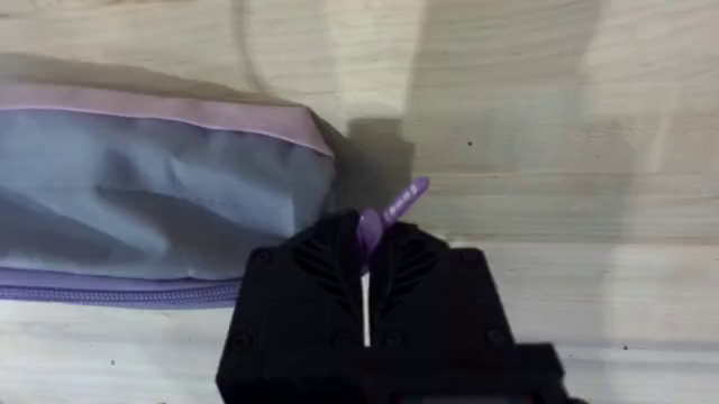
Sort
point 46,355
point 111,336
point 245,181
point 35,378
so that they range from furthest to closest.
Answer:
1. point 35,378
2. point 46,355
3. point 111,336
4. point 245,181

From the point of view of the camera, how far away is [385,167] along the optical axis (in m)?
0.220

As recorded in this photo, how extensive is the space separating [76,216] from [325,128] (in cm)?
12.6

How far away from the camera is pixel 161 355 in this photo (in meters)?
0.339

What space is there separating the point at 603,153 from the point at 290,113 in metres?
0.155

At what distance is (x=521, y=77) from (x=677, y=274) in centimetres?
15.5

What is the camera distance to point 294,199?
20.3 cm

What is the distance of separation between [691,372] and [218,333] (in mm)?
336

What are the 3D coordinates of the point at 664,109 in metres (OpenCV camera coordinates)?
(0.137, -0.040, 0.187)

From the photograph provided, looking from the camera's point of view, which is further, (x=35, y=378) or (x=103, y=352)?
(x=35, y=378)

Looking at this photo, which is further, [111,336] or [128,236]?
[111,336]

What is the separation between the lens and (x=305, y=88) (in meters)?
0.201

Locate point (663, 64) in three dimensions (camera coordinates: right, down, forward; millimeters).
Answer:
(129, -57, 177)

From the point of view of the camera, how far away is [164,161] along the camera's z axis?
0.649 ft

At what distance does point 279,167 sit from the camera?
203mm

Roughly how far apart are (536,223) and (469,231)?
1.44 inches

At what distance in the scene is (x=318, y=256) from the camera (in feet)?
0.575

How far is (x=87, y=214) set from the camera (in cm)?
19.5

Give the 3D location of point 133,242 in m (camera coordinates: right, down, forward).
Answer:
(-0.109, 0.022, 0.193)

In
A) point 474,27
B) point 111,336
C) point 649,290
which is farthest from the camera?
point 111,336

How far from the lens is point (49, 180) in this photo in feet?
0.640

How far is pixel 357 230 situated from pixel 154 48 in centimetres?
13.2

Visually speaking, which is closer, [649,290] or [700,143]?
[700,143]
